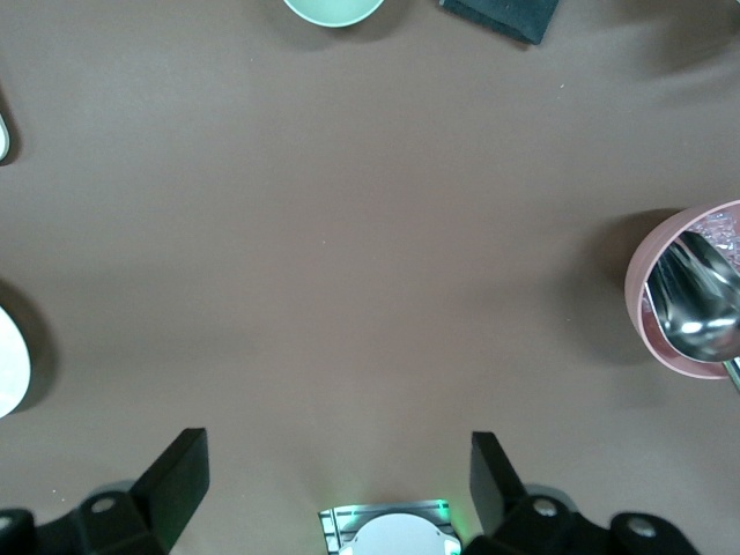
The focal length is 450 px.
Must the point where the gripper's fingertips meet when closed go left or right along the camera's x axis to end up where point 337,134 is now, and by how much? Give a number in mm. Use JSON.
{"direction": "left", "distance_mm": 29}

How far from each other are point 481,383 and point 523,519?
511 mm

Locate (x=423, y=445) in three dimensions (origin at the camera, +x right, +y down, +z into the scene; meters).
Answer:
(0.071, 0.234, 0.627)

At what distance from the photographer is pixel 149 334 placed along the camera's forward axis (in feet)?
1.907

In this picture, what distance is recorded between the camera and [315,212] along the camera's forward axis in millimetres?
524

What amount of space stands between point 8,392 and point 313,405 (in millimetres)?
400

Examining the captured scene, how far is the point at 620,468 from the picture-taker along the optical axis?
63.1 cm

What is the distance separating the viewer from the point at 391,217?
52.4 centimetres

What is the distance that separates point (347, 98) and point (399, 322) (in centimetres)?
27.0

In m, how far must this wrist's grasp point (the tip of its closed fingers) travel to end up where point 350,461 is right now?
0.517

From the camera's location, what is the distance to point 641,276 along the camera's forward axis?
46.5 cm

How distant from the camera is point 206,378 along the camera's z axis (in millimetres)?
601

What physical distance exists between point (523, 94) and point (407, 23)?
0.142m

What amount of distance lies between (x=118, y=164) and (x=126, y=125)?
0.046 meters

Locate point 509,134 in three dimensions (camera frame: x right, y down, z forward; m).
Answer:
(0.150, -0.159, 0.490)

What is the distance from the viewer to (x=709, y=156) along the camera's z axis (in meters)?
0.492

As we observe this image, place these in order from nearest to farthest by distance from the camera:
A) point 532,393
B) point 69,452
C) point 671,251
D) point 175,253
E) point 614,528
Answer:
1. point 614,528
2. point 671,251
3. point 175,253
4. point 532,393
5. point 69,452

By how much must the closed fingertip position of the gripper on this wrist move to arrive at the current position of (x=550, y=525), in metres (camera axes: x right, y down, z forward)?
(0.050, -0.005, -0.066)

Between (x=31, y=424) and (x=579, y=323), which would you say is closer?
(x=579, y=323)

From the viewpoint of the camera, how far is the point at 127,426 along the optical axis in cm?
62.9

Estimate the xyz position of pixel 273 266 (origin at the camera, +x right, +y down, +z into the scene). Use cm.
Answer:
(-12.1, -1.6, 54.7)

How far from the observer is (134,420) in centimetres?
62.5

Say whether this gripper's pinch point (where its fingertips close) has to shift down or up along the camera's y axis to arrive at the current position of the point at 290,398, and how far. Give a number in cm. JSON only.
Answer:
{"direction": "down", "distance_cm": 10.2}

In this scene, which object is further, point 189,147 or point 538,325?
point 538,325

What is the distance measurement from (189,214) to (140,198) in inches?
2.33

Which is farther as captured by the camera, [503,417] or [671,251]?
[503,417]

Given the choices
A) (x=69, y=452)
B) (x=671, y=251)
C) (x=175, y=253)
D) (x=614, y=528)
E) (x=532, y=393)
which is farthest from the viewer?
(x=69, y=452)
